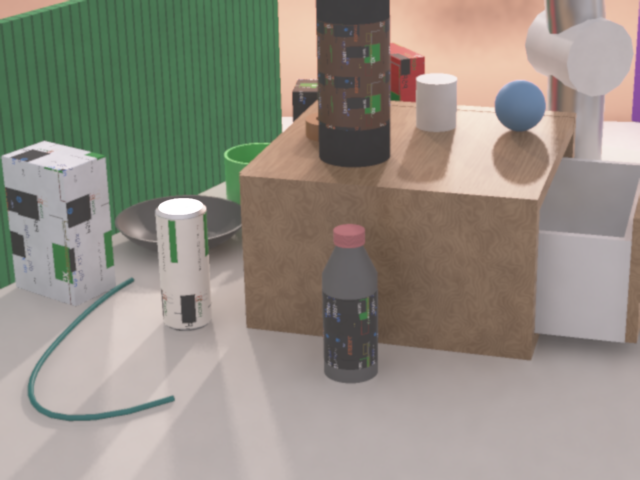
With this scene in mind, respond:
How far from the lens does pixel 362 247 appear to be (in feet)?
4.320

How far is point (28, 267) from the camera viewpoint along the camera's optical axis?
155.6 cm

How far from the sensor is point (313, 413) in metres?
1.292

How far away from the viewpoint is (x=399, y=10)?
467.4cm

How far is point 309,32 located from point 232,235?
10.380 ft

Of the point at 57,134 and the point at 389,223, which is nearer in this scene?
the point at 389,223

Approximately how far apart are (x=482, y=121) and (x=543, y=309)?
0.887 feet

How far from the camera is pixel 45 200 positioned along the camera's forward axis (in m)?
1.501

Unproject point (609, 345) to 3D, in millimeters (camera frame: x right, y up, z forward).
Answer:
(298, -109, 1412)

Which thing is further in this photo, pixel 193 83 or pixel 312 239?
pixel 193 83

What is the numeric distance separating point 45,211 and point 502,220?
0.509m

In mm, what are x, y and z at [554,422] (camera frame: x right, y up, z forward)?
(217, -169, 1267)

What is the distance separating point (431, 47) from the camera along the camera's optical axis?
185.41 inches

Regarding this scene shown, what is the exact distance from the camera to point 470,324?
4.556 ft

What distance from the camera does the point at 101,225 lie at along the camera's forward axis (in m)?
1.535

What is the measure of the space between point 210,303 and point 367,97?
0.281 metres

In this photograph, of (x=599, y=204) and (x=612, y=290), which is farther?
(x=599, y=204)
